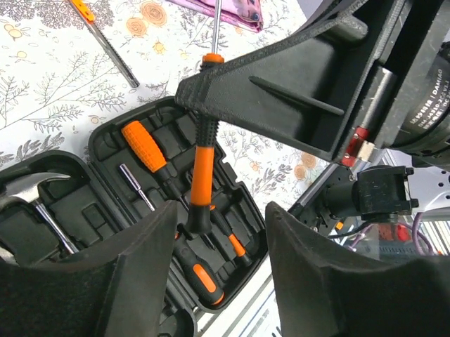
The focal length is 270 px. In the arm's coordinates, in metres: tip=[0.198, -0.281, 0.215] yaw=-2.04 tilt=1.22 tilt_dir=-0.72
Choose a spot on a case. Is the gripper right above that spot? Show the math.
Case: at (95, 203)
Spot straight below the gripper: (214, 207)
Error right in the picture ≈ -0.035 m
Error up in the picture ≈ 0.022 m
Picture right, in the arm's axes = (cos(yaw), sin(yaw)) = (cos(-2.04), sin(-2.04)) = (-0.452, -0.892)
Picture up, in the arm's axes = (-sin(yaw), cos(yaw)) = (0.892, -0.452)
Move = error right * picture right + error up * picture up = -0.035 * (-0.452, -0.892) + 0.022 * (0.892, -0.452) = (0.035, 0.021) m
New position = tip + move = (0.198, -0.281) + (0.035, 0.021) = (0.233, -0.260) m
Distance to move = sqrt(0.035^2 + 0.021^2) = 0.041 m
Lined up (within 0.02 m)? 0.041 >= 0.02, so no
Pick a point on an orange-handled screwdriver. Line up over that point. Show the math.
Orange-handled screwdriver: at (199, 274)
Spot straight below the gripper: (214, 207)
Error right in the picture ≈ 0.082 m, ignoring height (the point only appears left of the landing spot because of the viewpoint)
Error up in the picture ≈ -0.051 m
Picture right, in the arm's axes = (cos(yaw), sin(yaw)) = (cos(-2.04), sin(-2.04)) = (-0.452, -0.892)
Picture up, in the arm's axes = (-sin(yaw), cos(yaw)) = (0.892, -0.452)
Move = error right * picture right + error up * picture up = 0.082 * (-0.452, -0.892) + (-0.051) * (0.892, -0.452) = (-0.083, -0.050) m
New position = tip + move = (0.198, -0.281) + (-0.083, -0.050) = (0.115, -0.331) m
Distance to move = sqrt((-0.083)^2 + (-0.050)^2) = 0.097 m
Lined up to begin with (within 0.02 m)? 0.097 >= 0.02, so no
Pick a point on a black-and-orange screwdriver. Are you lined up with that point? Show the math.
Black-and-orange screwdriver: at (141, 142)
Spot straight below the gripper: (214, 207)
Error right in the picture ≈ 0.004 m
Error up in the picture ≈ 0.095 m
Picture right, in the arm's axes = (cos(yaw), sin(yaw)) = (cos(-2.04), sin(-2.04)) = (-0.452, -0.892)
Picture up, in the arm's axes = (-sin(yaw), cos(yaw)) = (0.892, -0.452)
Move = error right * picture right + error up * picture up = 0.004 * (-0.452, -0.892) + 0.095 * (0.892, -0.452) = (0.083, -0.047) m
New position = tip + move = (0.198, -0.281) + (0.083, -0.047) = (0.281, -0.328) m
Distance to move = sqrt(0.083^2 + (-0.047)^2) = 0.095 m
Lined up (within 0.02 m)? 0.095 >= 0.02, so no
